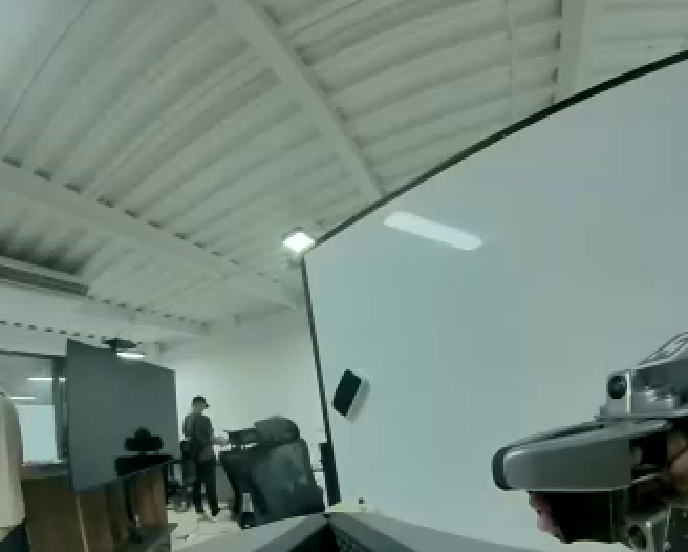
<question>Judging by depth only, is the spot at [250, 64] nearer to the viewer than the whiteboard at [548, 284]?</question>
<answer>No</answer>
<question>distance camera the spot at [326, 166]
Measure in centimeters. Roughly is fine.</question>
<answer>244</answer>
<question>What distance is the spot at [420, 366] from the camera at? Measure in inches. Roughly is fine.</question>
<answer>25</answer>
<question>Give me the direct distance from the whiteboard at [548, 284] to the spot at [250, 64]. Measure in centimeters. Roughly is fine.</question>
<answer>175</answer>
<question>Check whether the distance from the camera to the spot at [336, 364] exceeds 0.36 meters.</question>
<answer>Yes</answer>
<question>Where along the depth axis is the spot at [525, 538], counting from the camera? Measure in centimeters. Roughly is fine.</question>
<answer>41</answer>
